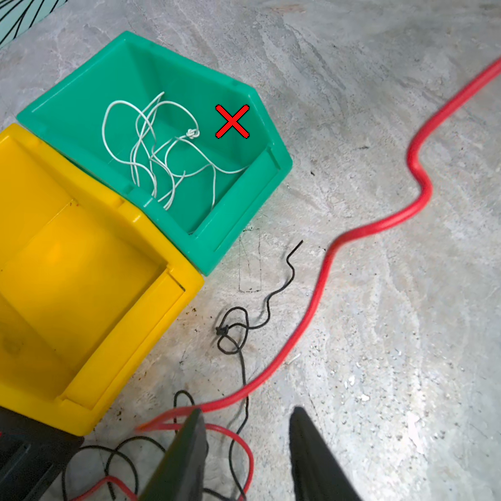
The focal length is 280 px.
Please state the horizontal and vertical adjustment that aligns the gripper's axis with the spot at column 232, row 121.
left by 0.3 inches, then up by 3.0 inches
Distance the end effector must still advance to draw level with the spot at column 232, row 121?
7.8 inches
